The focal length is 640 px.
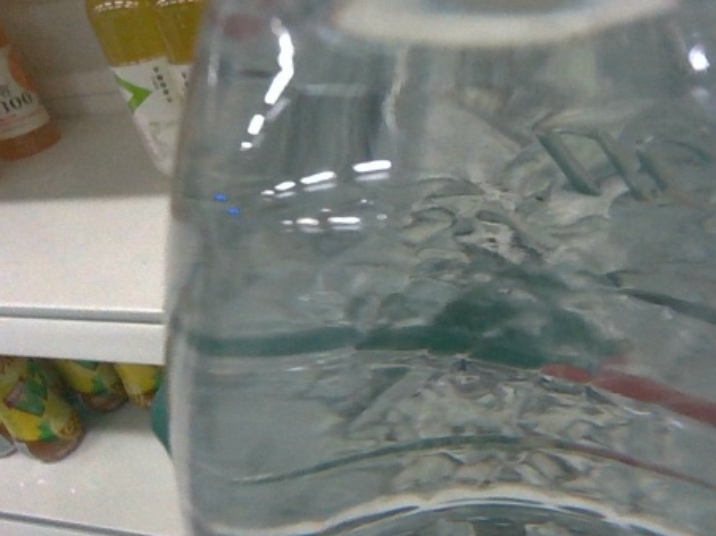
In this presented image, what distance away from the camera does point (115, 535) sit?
0.659 metres

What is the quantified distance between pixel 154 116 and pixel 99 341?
195 mm

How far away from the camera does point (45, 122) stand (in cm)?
70.4

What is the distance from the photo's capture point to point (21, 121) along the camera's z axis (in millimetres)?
683

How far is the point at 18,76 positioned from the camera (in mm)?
672

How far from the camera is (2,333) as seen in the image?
450 mm

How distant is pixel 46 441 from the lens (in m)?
0.735

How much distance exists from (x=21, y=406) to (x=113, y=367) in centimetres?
10.3

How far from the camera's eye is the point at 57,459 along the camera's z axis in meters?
0.752

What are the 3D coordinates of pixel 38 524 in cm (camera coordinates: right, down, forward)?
(-32.8, 26.7, 69.6)

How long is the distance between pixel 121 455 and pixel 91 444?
51mm

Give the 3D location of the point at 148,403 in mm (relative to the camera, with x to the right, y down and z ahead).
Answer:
(-236, 155, 753)

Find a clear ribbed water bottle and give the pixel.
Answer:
(524,311)

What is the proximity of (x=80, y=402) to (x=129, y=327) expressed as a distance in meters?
0.501

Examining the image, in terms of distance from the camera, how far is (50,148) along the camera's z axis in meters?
0.705
